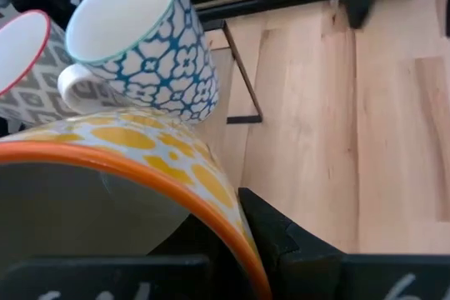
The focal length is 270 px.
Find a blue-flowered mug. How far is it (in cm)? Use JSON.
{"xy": [137, 47], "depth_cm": 15.3}
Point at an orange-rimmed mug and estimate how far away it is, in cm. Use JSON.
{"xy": [87, 186], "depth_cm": 14.6}
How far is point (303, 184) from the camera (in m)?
0.332
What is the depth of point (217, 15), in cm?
50.7
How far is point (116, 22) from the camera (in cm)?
16.4
